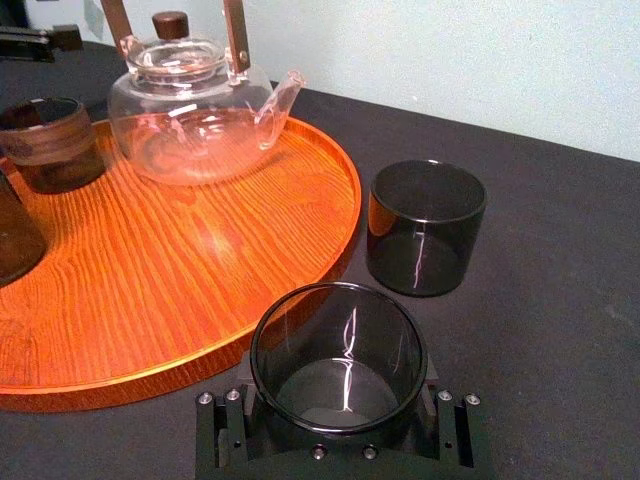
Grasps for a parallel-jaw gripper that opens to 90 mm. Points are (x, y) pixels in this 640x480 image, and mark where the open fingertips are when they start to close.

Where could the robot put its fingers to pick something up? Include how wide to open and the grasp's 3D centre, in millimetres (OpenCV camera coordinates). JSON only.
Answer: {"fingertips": [[352, 216], [494, 238]], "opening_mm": 86, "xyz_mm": [60, -12, 242]}

